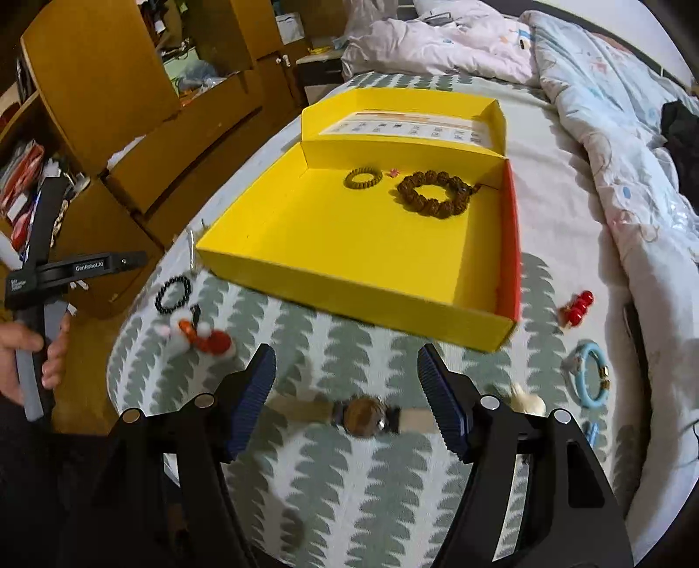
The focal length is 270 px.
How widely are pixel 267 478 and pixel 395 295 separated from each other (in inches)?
7.78

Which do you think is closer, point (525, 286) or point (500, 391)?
point (500, 391)

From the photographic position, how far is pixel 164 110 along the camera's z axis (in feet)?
2.110

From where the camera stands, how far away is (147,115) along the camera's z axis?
2.006 feet

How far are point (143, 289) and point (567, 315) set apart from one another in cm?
60.4

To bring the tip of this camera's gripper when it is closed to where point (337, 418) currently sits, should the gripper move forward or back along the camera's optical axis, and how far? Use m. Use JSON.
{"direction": "forward", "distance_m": 0.078}

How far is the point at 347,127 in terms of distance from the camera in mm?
421

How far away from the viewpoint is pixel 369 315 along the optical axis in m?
0.232

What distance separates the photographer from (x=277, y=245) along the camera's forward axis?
332 mm

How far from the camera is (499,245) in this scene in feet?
0.870

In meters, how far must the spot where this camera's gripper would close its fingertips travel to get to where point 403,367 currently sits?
0.109

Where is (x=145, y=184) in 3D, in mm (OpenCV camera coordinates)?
(-683, -330, 698)

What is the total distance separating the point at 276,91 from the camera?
129.2 centimetres

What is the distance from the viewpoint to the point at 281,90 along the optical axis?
4.335 feet

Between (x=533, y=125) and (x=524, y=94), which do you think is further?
(x=524, y=94)

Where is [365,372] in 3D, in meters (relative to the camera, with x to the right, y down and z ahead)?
(0.017, 0.081, 0.229)

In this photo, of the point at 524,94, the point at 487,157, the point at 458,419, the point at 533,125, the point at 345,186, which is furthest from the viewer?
the point at 524,94

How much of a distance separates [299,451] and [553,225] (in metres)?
0.393

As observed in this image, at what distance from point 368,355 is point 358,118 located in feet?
1.471

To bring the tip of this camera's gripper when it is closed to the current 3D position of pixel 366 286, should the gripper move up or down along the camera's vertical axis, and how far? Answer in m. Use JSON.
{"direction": "up", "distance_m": 0.032}

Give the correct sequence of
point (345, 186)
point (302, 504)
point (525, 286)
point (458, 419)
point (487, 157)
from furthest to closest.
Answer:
point (345, 186), point (487, 157), point (525, 286), point (302, 504), point (458, 419)

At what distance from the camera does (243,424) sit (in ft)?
0.239

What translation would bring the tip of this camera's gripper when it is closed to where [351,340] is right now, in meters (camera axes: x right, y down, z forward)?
(0.005, 0.019, 0.119)

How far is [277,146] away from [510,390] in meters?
0.578

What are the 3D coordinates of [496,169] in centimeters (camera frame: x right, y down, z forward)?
(20.8, -15.2, 30.7)

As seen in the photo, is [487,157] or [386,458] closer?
[386,458]

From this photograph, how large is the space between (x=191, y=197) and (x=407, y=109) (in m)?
0.893
